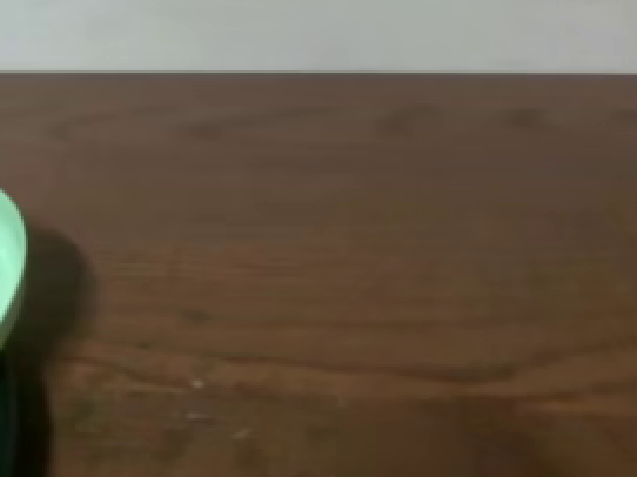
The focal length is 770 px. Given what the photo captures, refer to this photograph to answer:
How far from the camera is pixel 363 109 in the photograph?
0.555m

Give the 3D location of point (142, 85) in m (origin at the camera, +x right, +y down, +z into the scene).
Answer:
(-0.141, -0.122, 0.597)

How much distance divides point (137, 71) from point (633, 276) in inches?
16.36

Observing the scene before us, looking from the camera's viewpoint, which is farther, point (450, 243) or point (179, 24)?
point (179, 24)

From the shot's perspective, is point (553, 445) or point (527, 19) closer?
point (553, 445)

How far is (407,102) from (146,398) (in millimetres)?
316

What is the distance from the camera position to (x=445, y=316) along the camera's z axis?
37.1cm

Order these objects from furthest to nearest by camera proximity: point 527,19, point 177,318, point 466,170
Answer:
point 527,19 > point 466,170 > point 177,318

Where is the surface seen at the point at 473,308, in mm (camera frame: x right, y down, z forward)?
(75, 33, 375)

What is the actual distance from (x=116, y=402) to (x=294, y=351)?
0.268 ft

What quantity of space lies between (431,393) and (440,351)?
27mm

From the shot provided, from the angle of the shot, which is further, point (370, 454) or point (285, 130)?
point (285, 130)

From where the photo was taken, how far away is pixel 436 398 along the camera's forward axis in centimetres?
33.0

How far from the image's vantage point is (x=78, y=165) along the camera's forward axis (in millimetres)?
498

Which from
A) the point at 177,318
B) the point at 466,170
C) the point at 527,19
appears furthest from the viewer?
the point at 527,19

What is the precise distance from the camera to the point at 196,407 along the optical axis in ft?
1.075

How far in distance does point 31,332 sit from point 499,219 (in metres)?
0.256

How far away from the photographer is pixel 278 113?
21.72 inches

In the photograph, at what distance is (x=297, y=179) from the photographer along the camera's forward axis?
47.7 cm

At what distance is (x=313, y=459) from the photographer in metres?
0.305

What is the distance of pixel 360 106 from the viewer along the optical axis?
0.559 metres

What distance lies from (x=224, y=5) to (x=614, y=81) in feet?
1.002

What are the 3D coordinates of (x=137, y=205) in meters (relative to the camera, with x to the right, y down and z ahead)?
(-0.109, -0.020, 0.456)
